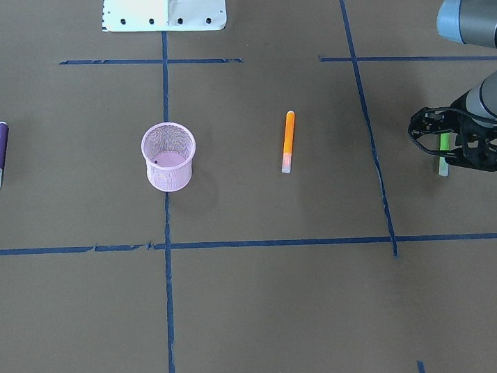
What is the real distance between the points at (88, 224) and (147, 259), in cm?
12.3
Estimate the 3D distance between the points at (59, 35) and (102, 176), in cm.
34.9
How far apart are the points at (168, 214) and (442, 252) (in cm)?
49.0
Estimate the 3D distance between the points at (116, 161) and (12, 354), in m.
0.37
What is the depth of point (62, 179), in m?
0.88
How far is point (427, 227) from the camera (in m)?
0.88
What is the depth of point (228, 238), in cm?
84.4
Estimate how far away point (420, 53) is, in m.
1.03
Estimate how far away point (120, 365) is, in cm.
75.2
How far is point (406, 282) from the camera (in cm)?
82.8
